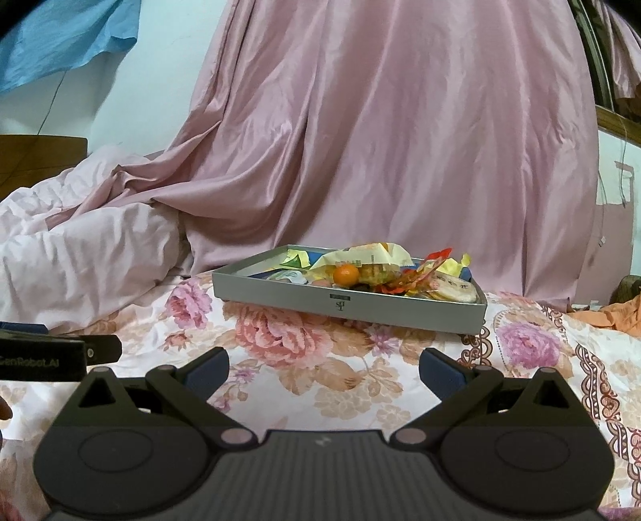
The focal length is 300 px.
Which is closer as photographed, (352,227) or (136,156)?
(352,227)

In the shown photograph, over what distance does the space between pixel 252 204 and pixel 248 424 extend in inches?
16.84

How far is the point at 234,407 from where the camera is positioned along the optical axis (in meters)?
0.27

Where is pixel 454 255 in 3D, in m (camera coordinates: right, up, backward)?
(0.298, 0.052, -0.635)

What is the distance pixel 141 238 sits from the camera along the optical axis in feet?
1.45

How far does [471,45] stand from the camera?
1.496 feet

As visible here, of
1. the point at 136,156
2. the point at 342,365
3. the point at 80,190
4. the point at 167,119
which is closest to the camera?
the point at 342,365

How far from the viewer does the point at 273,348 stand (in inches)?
14.79

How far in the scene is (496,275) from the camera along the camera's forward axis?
637 millimetres

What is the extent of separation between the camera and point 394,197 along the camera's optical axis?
0.63 metres

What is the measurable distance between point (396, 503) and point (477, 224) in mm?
678

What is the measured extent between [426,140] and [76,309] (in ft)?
2.33

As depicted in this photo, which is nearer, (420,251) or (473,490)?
(473,490)

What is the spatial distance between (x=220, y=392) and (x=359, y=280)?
230 millimetres

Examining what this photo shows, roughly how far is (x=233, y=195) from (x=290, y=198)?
0.13 metres

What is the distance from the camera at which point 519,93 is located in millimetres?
522

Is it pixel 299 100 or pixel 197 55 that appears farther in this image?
pixel 197 55

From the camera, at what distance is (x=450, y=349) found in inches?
12.49

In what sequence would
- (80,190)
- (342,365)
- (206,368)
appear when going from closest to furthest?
1. (206,368)
2. (342,365)
3. (80,190)

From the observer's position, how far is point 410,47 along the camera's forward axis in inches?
21.28

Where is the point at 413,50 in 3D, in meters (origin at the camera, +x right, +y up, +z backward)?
(0.215, 0.551, -0.538)

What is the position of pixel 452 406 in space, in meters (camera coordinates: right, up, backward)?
(0.032, -0.032, -0.064)

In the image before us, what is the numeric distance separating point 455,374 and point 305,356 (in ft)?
0.93
